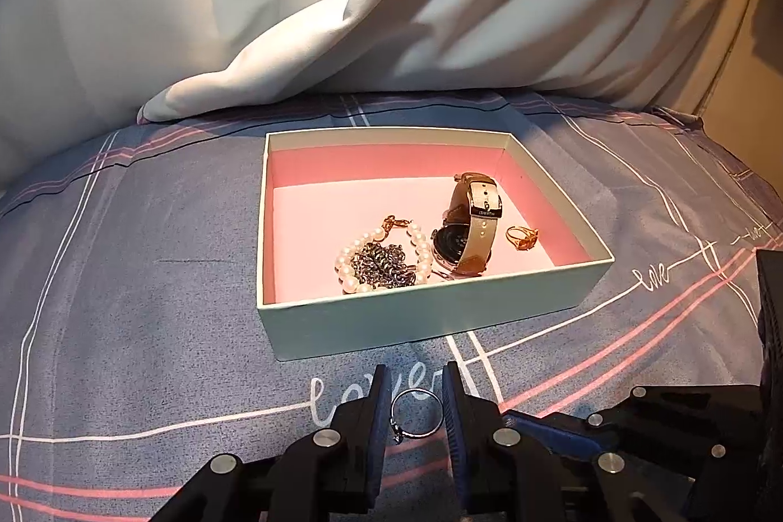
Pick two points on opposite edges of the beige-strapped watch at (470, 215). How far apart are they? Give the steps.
Actual size ≈ 6.4 cm
Edge pixels: (452, 272), (484, 174)
Apparent size = √((484 - 452)² + (272 - 174)²) = 103 px
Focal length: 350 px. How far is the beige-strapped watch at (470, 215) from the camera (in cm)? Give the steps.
Distance from the camera = focal length × actual size / apparent size = 350 × 6.4 / 103 = 21.7 cm
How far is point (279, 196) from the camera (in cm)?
23.8
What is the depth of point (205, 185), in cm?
23.5
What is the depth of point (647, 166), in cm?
38.1
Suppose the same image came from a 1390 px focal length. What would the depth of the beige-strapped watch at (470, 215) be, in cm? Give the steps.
Distance from the camera = focal length × actual size / apparent size = 1390 × 6.4 / 103 = 86.4 cm
